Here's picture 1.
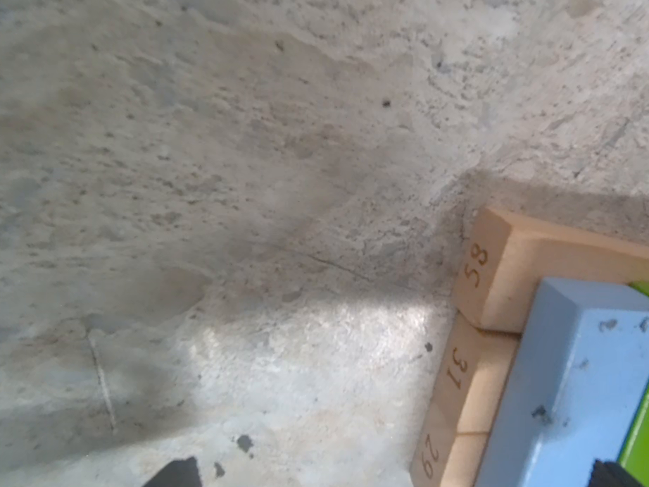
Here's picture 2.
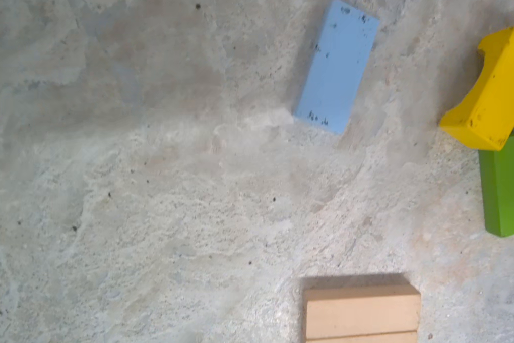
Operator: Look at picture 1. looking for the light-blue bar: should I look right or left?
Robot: right
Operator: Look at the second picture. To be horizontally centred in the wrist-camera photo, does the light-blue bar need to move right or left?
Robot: left
